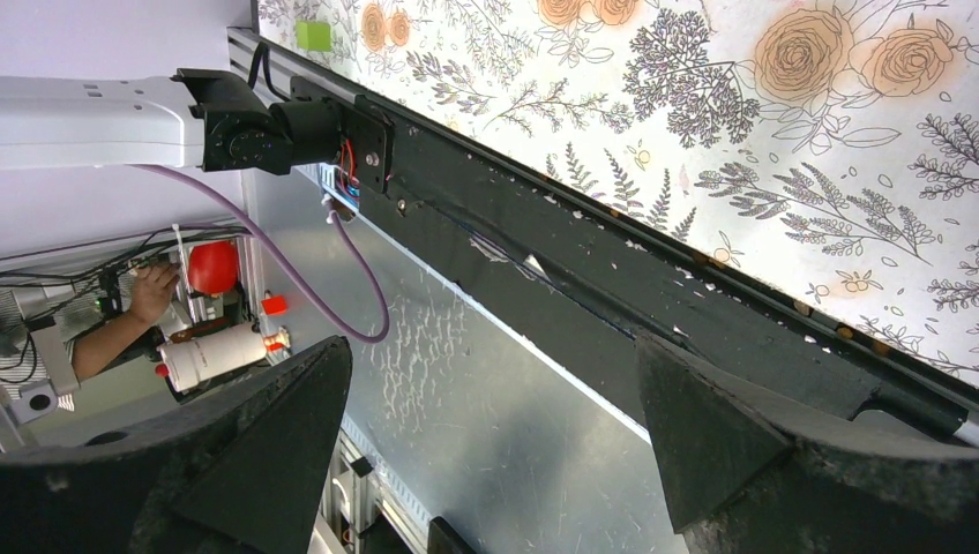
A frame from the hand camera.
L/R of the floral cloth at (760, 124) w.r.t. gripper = Right
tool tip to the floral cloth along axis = 14 cm
